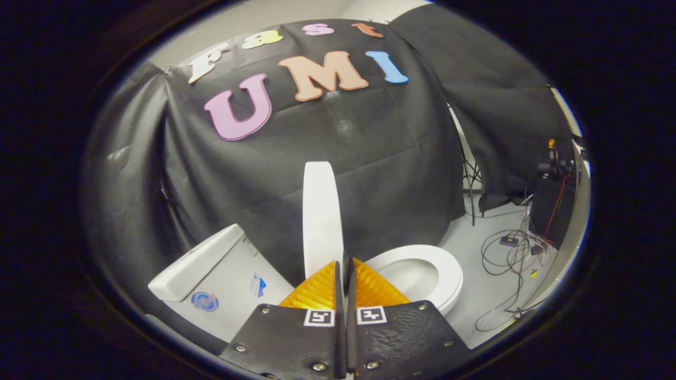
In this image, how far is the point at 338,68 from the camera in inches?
24.41

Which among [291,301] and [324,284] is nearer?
[291,301]

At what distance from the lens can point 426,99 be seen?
738mm

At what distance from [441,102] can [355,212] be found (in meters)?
0.930

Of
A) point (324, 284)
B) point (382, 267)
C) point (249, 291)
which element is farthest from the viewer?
point (382, 267)

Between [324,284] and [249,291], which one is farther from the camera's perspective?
[249,291]

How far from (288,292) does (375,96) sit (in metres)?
0.975

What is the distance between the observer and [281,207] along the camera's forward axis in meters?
0.683

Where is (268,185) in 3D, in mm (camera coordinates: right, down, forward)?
(-300, -54, 659)

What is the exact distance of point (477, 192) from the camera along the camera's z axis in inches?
47.13

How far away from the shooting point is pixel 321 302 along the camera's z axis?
0.262 feet

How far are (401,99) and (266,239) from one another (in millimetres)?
1014

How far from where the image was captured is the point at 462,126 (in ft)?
2.901

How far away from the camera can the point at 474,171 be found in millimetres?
1062

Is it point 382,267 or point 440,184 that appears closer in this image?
point 382,267

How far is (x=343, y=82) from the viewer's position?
0.644m

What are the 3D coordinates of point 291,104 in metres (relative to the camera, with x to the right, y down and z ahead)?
(-0.216, -0.457, 0.621)

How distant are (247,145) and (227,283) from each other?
60.9 centimetres

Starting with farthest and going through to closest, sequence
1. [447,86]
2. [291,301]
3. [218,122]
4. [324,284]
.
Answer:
[447,86]
[218,122]
[324,284]
[291,301]

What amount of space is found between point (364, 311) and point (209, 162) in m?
0.823

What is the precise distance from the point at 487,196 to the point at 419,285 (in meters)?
1.159

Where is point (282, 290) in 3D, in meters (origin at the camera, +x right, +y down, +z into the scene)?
(-0.163, 0.295, 0.390)

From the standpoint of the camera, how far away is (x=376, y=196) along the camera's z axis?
2.463ft
